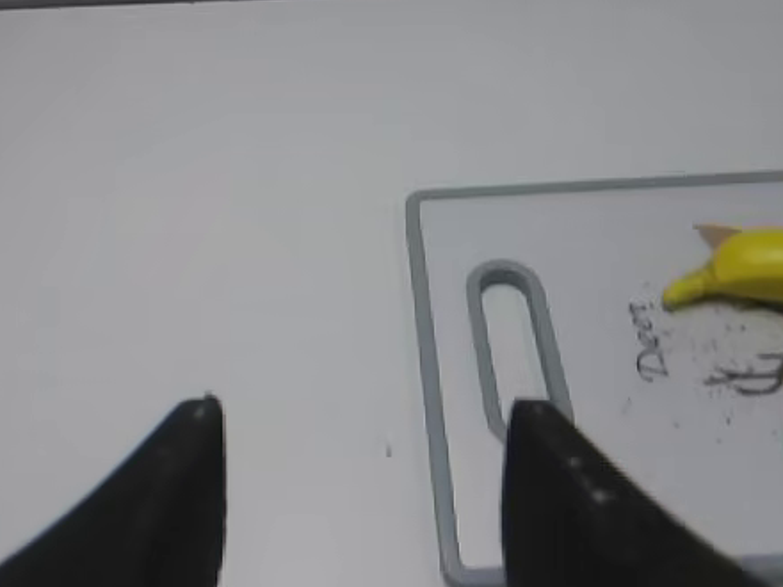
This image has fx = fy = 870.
For alignment with the cutting board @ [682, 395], the direction of travel is right.
The axial distance from the jaws to the cutting board is 259 mm.
